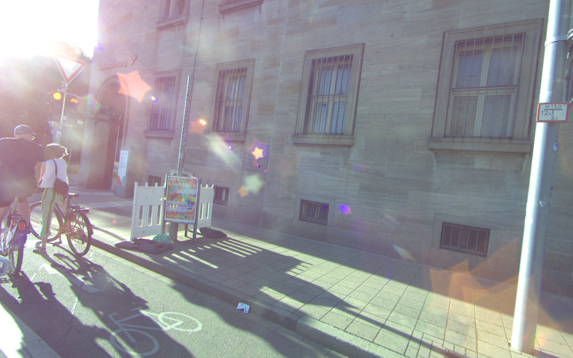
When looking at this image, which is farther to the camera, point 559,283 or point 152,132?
point 152,132

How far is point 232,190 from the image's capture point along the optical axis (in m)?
9.03

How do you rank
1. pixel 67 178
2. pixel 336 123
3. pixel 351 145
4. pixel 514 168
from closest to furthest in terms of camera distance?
pixel 67 178 → pixel 514 168 → pixel 351 145 → pixel 336 123

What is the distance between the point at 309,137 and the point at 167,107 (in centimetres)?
638

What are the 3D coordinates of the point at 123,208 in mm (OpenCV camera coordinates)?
(-5238, 673, 9388)

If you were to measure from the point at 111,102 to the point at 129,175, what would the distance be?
4.88 meters

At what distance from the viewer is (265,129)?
8.50 m

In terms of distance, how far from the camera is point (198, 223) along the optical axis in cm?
599

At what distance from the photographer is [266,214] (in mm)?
8311

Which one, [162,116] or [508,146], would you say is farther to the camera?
[162,116]

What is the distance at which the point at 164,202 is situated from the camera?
5.77 m

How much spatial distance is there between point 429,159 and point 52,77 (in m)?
43.7

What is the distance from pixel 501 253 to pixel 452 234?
0.85 metres

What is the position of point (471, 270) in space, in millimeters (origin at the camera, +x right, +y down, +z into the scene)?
(3556, 1562, 5711)

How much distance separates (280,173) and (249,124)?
1.85 meters

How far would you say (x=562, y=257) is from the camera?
196 inches

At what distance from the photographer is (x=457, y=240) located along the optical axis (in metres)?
6.04

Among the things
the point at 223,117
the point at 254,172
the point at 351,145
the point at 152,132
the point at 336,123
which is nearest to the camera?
the point at 351,145

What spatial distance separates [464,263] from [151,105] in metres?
11.2

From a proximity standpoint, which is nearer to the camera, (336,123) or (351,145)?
(351,145)

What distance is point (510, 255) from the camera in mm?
5455

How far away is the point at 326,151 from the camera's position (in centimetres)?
747

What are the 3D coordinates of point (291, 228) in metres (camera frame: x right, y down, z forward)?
(0.11, 1.05, 7.84)
